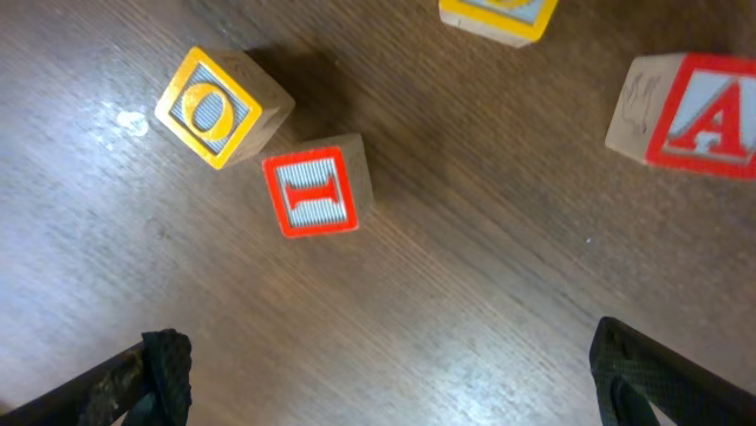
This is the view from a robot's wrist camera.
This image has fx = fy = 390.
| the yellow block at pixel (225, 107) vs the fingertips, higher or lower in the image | Higher. |
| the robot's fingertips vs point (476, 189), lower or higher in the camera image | Lower. |
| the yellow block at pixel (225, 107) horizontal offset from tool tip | Left by 0.05 m. |
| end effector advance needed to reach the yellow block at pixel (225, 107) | 0.06 m. |
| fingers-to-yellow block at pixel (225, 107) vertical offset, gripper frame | Up by 0.05 m. |
